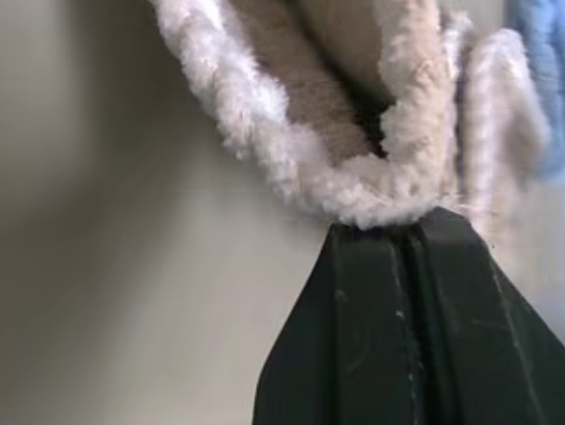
Q1. What's the distance from my viewpoint to point (290, 398) in m?
A1. 0.06 m

Q2. If I'm looking through this camera, how far away is point (30, 382) in m?
A2. 0.11 m

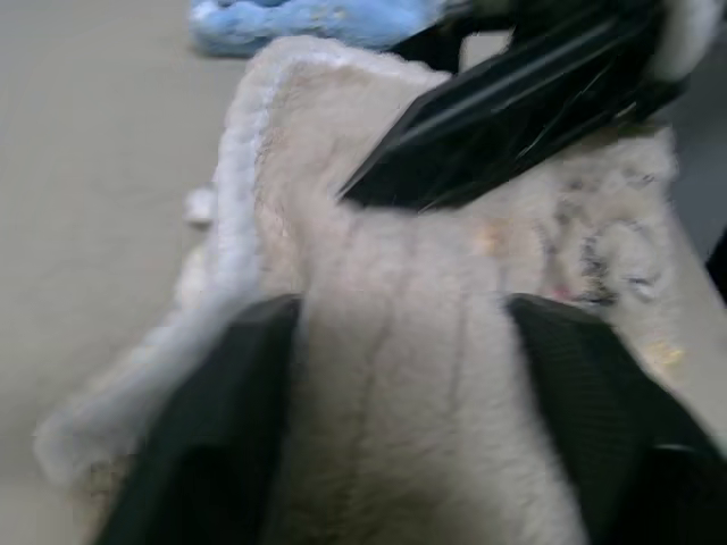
Q3. What's the distance from my viewpoint to point (419, 209) in m?
A3. 0.11 m

Q4. If I'm looking through this camera, how far away is point (481, 384) in m?
A4. 0.08 m

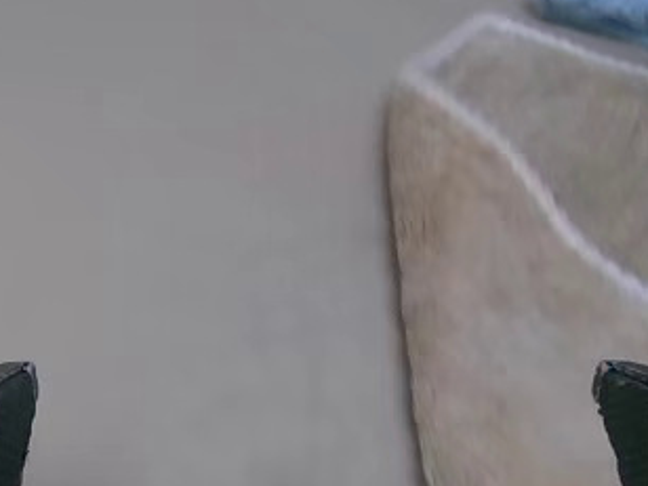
Q5. What's the distance from my viewpoint to point (440, 272) in m?
A5. 0.29 m

Q6. If I'm looking through this camera, how far away is point (619, 251) in m?
A6. 0.32 m

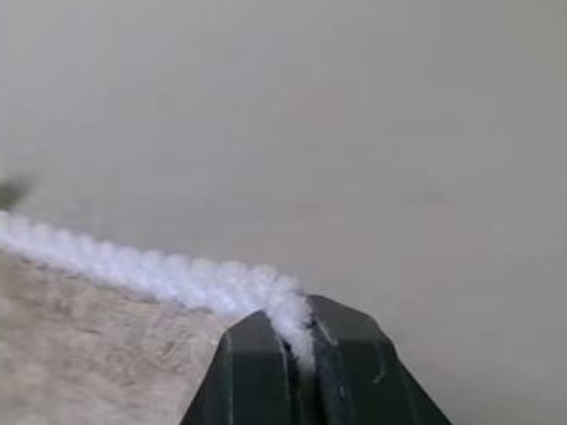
Q7. What's the distance from my viewpoint to point (56, 357) in m?
A7. 0.12 m

Q8. If I'm looking through this camera, how far away is point (319, 368) in m?
A8. 0.08 m

